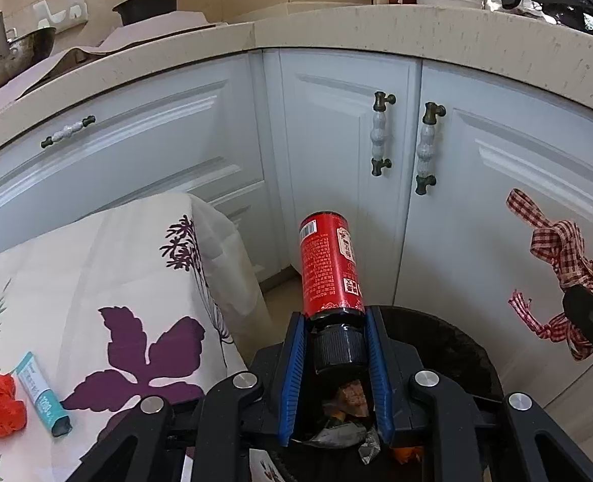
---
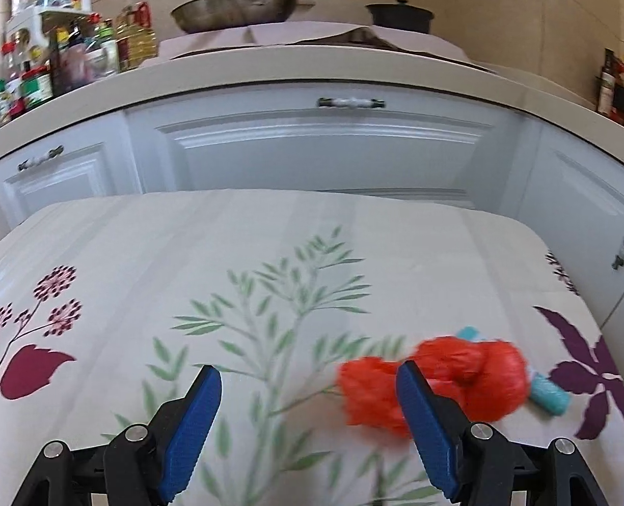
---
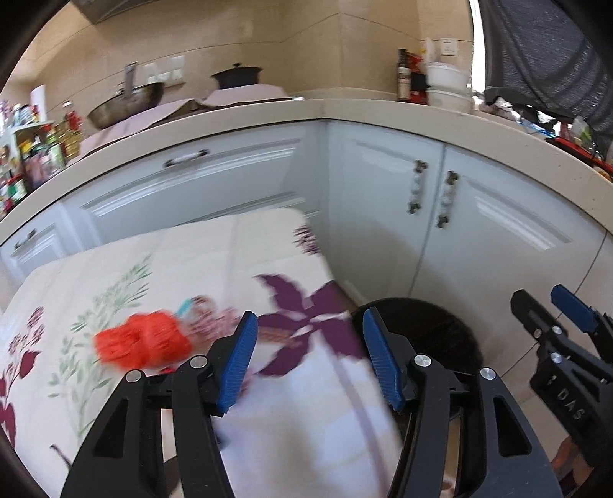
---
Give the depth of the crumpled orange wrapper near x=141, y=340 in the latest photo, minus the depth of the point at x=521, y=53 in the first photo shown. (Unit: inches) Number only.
-1.1
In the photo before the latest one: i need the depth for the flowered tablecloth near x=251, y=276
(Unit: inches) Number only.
9.3
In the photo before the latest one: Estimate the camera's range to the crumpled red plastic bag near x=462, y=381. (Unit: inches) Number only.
4.8
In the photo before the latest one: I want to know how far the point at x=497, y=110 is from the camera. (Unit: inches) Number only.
21.3
